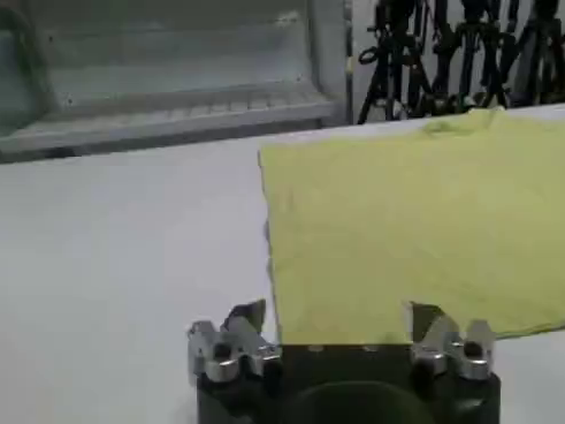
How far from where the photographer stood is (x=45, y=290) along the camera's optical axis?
323 mm

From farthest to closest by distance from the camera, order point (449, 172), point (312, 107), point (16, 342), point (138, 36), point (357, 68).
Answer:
point (357, 68) > point (138, 36) > point (312, 107) > point (449, 172) > point (16, 342)

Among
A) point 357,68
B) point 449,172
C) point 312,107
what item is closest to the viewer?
point 449,172

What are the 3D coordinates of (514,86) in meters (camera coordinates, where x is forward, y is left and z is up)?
(1.422, -0.916, 0.492)

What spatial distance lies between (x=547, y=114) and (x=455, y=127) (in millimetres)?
198

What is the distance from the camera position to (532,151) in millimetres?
483

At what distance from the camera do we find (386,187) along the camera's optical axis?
42.9 cm

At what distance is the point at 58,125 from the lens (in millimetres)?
1129

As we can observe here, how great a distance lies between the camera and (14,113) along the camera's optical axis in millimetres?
1169

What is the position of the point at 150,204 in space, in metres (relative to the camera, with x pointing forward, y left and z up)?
(0.452, 0.151, 0.009)

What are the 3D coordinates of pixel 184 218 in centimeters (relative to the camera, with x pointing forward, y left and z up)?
(41.2, 10.2, -0.7)

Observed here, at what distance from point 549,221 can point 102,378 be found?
38.1 cm

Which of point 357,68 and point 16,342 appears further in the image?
point 357,68

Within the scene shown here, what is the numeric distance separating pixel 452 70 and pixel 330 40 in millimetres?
507

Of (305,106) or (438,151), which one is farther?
(305,106)

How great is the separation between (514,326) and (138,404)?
0.23 metres

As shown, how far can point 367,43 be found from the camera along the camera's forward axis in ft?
4.71

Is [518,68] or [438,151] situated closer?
[438,151]

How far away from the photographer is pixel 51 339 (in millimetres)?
272

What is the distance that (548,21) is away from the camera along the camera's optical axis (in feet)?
3.96

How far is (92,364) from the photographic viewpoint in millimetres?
248

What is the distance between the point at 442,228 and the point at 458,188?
0.302 ft

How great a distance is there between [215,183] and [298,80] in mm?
1030
